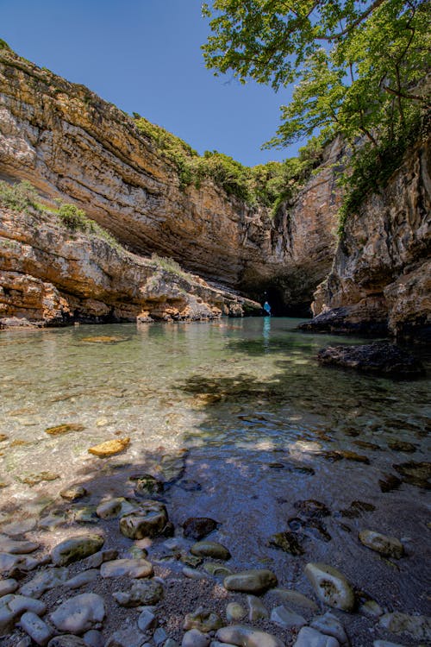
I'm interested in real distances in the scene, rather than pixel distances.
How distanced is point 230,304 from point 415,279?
21465 mm

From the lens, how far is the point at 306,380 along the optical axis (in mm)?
5043

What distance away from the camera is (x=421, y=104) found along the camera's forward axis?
858cm

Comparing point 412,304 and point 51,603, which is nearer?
point 51,603

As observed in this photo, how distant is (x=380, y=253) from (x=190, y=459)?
36.6 feet

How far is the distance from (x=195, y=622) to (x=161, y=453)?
158cm

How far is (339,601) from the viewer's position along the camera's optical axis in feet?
3.84

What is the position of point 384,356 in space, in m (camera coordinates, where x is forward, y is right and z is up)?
(5.72, 3.50, -0.69)

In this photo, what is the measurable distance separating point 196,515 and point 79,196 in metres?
22.2

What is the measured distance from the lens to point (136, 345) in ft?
29.0

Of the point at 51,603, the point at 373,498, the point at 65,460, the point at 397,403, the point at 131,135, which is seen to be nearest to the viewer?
the point at 51,603

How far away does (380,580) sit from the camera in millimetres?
1303

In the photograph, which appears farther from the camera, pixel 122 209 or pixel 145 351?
pixel 122 209

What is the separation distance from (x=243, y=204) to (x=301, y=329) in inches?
689

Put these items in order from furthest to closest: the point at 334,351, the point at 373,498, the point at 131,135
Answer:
the point at 131,135 → the point at 334,351 → the point at 373,498

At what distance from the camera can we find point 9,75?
51.0 ft

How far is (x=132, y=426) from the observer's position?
10.2ft

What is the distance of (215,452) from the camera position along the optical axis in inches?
103

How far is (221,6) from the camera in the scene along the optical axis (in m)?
5.06

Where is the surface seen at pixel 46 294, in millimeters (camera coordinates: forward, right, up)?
(13625, -8283, 1419)

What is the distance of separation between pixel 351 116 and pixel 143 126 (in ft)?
61.6

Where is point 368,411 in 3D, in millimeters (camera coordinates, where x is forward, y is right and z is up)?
(3529, 1948, -1114)
